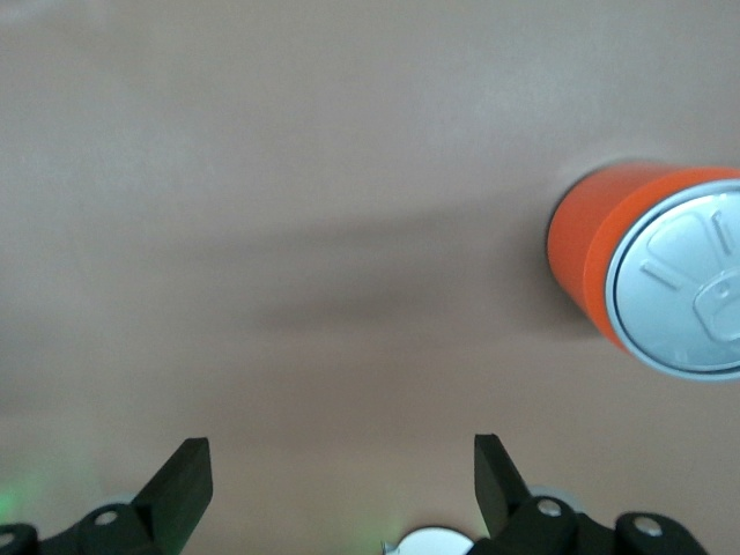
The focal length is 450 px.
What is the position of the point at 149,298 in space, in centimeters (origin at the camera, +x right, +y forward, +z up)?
(-34.6, 69.0, -3.0)

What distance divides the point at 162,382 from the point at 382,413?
0.366 meters

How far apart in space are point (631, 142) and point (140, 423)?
849 millimetres

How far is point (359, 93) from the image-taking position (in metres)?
0.553

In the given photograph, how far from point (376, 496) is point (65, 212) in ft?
2.156

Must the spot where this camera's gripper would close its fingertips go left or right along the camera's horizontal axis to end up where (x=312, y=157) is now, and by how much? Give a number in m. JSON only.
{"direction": "left", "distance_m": 0.068}

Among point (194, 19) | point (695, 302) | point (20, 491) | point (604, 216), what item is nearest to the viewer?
point (695, 302)

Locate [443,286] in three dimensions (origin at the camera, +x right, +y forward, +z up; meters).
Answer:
(0.095, 0.603, -0.009)

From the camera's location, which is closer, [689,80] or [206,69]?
[689,80]

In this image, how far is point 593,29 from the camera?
490 millimetres

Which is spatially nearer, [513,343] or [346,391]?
[513,343]

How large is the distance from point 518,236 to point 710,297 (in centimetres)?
24.0

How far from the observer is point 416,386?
0.652m

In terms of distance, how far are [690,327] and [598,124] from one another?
0.268 metres

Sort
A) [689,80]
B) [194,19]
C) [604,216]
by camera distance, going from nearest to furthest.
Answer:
[604,216]
[689,80]
[194,19]

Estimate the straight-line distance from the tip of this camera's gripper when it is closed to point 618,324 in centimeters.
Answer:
30.2

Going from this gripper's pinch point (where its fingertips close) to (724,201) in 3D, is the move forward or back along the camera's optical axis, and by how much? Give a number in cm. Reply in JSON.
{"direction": "forward", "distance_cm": 17.0}

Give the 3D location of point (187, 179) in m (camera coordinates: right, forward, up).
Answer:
(-0.259, 0.625, 0.140)

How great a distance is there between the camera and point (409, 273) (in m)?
0.606

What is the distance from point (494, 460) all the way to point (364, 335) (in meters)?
0.518

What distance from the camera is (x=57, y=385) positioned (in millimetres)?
776

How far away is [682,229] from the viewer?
1.131ft

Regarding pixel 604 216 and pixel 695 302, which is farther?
pixel 604 216

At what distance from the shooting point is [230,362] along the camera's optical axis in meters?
0.698

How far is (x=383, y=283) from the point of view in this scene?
617mm

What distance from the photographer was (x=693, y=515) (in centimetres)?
63.0

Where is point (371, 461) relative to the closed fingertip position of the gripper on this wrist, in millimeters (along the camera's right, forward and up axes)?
(9, 539, -228)
